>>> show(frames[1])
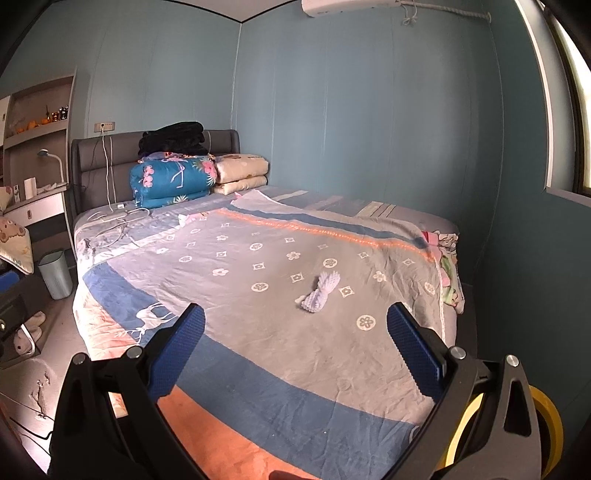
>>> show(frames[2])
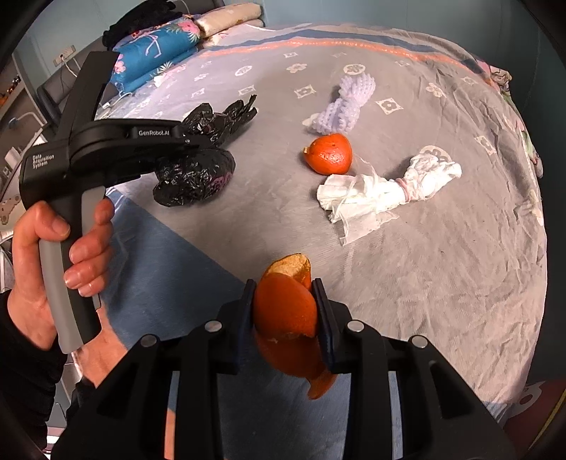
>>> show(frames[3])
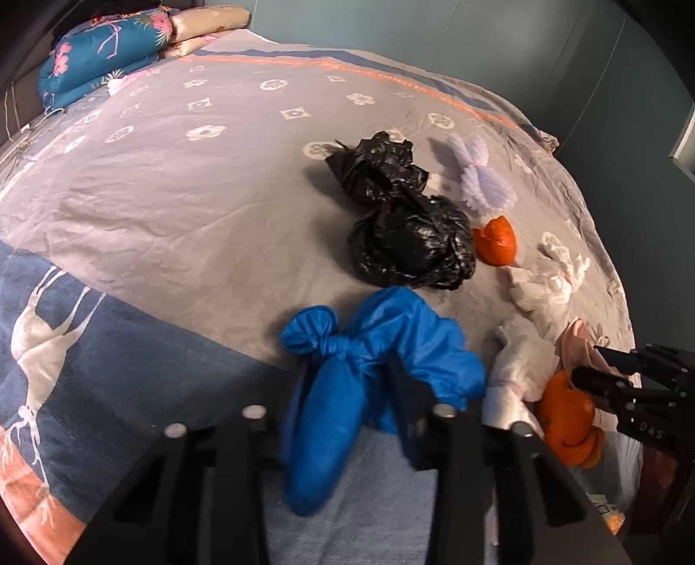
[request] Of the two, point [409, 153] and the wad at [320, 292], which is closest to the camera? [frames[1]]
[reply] the wad at [320, 292]
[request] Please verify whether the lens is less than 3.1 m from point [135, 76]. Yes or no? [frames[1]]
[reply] yes
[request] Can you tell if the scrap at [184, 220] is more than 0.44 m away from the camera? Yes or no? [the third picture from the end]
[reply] yes
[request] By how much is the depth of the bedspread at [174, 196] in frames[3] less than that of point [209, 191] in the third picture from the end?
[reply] 1.58 m
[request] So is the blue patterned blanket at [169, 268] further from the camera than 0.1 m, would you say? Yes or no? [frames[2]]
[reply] yes
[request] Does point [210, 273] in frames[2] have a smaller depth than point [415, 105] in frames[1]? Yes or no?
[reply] yes
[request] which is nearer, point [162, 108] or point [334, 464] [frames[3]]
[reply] point [334, 464]
